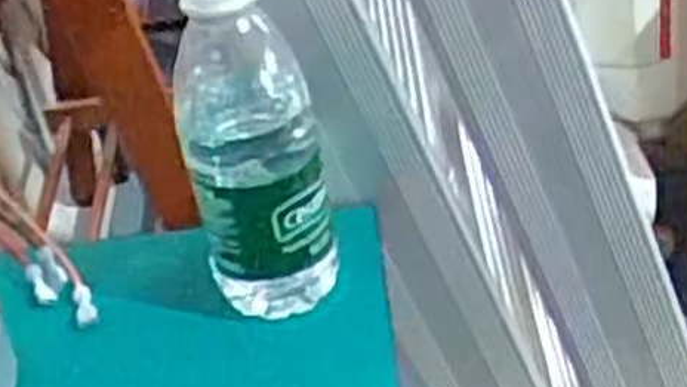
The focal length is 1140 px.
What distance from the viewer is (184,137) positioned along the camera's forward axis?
20.13 inches

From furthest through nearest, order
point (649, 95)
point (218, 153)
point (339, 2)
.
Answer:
point (649, 95), point (339, 2), point (218, 153)

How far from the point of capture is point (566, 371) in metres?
0.749

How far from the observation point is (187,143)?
19.88 inches

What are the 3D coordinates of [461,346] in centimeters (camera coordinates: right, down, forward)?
(7.3, 9.4, 70.6)

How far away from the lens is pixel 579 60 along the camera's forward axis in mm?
656

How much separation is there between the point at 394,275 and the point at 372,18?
0.155m

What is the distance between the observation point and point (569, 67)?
2.140 feet

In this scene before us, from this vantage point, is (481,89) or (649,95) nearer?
(481,89)

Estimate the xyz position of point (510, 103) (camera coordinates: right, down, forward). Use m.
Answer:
(0.094, -0.051, 0.636)

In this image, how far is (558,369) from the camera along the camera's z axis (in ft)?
2.451

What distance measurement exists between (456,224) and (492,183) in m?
0.032

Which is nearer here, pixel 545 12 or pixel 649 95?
pixel 545 12

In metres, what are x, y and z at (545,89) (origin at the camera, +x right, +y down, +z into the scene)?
(0.115, -0.059, 0.644)

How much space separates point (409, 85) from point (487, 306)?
0.166 m

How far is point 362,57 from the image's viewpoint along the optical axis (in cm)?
59.3

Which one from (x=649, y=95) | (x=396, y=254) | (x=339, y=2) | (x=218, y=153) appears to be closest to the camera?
(x=218, y=153)

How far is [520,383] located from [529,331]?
0.115 feet

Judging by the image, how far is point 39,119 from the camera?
6.131ft

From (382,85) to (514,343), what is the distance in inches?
8.48

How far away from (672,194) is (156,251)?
3.552ft

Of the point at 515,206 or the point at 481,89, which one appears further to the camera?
the point at 515,206

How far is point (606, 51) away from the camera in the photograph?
1.512 metres
